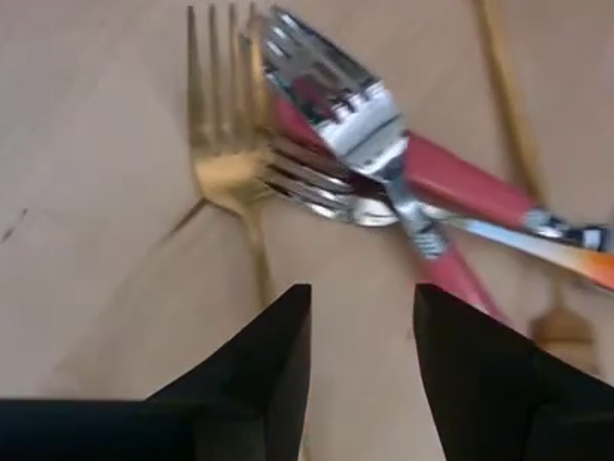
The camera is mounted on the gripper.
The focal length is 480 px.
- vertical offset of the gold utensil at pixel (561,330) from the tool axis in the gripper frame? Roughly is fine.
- down by 5 centimeters
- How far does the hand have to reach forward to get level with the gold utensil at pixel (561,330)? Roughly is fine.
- 7 centimeters
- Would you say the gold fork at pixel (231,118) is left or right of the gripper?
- left
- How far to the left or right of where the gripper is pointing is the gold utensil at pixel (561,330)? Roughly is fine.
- right by 9 centimeters
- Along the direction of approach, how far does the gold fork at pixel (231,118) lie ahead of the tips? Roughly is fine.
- 6 centimeters
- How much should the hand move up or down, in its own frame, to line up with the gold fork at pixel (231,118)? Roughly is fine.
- up by 3 centimeters
